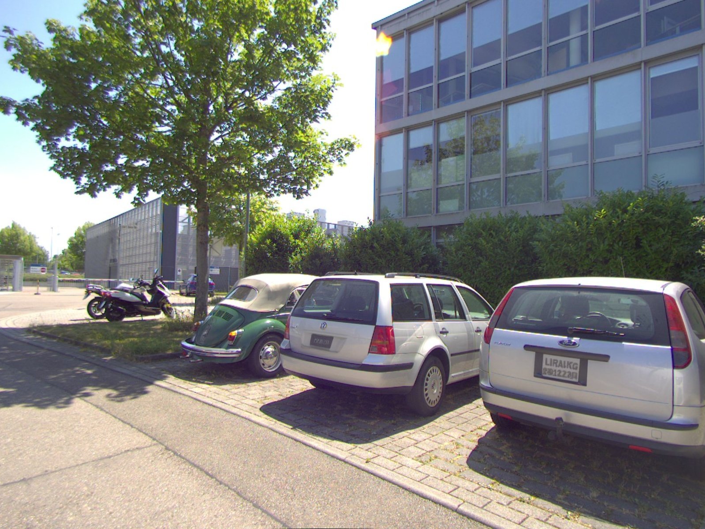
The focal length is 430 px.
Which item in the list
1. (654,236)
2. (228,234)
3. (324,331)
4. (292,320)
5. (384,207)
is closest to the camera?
(324,331)

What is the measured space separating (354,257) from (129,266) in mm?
44530

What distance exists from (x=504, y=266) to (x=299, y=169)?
17.7 ft

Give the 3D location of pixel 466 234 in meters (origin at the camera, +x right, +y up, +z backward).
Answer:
(2.85, 0.73, -11.06)

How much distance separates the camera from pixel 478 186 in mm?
14450

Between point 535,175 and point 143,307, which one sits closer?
point 143,307

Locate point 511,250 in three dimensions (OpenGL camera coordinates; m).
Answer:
(3.63, 0.32, -10.15)

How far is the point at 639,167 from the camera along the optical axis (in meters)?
11.6

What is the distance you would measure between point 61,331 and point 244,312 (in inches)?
193

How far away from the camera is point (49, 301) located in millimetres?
17469

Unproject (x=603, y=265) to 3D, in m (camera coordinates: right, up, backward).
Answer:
(4.68, -0.02, -8.40)

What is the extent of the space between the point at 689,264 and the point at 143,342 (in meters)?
9.10

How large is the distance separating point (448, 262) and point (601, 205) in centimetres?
356

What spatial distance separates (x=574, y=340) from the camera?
11.1 ft

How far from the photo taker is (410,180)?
16018 millimetres

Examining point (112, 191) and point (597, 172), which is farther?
point (597, 172)

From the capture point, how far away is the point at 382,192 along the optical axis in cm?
1665

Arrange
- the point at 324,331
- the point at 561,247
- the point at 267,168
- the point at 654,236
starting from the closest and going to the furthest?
the point at 324,331 < the point at 654,236 < the point at 561,247 < the point at 267,168

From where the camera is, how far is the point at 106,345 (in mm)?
7275

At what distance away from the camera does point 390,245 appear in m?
11.6

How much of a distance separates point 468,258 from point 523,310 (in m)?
6.46

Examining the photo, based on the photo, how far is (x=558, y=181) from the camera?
13.0m
